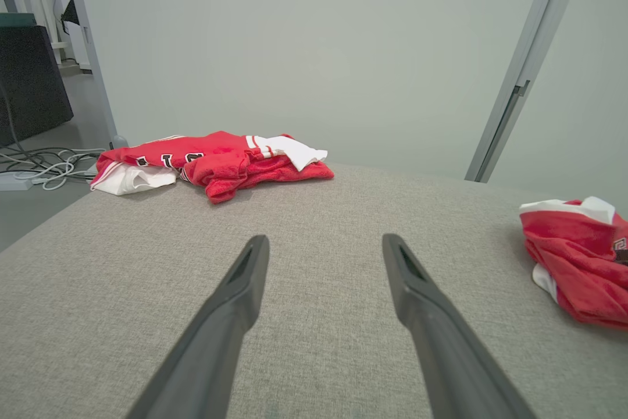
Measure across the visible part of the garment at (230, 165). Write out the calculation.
Physical span ≈ 32.3 cm
Edges: (94, 178), (325, 157)
Span in the image = √((325 − 94)² + (178 − 157)²) = 232 px
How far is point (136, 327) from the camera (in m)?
0.192
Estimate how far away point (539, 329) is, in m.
0.215
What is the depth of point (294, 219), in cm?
30.2
